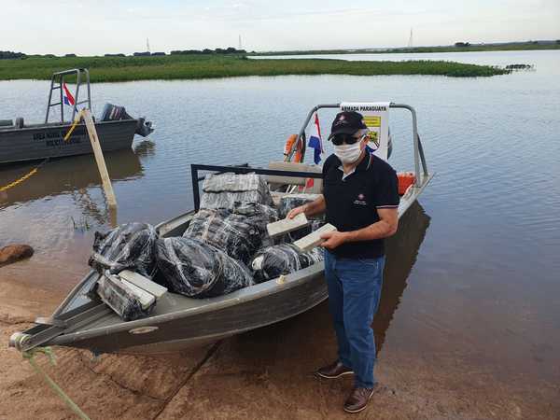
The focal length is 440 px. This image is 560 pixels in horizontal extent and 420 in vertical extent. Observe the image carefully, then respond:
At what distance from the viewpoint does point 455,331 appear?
462 cm

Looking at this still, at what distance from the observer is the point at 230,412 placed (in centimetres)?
328

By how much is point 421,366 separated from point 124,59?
249 ft

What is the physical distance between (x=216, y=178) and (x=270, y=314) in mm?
1829

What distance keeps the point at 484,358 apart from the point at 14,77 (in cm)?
5287

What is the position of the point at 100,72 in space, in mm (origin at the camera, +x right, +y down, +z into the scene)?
(-18365, -14072, 44469)

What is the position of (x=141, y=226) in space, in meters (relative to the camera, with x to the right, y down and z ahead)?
(-1.08, 0.13, 3.39)

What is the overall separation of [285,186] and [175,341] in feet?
12.1

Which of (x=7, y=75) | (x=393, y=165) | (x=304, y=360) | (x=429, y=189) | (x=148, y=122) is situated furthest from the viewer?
(x=7, y=75)

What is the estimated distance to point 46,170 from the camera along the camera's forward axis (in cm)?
1179

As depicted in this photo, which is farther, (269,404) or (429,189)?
(429,189)

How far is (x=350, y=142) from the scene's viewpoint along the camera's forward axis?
279 centimetres

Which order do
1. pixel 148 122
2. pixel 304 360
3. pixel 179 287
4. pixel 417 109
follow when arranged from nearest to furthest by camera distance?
pixel 179 287 < pixel 304 360 < pixel 148 122 < pixel 417 109

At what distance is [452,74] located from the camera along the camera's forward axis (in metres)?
38.1

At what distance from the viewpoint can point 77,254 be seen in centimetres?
647

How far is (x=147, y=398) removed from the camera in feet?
11.1

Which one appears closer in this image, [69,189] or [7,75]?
[69,189]

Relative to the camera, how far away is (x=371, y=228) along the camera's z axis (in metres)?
2.76

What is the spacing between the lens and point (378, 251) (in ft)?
9.60

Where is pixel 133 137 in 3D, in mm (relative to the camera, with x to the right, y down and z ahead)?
(-4950, -2451, 14742)

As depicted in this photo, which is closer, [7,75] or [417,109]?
[417,109]

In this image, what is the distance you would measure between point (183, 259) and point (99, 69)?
178 ft

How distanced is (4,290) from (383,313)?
4.50m
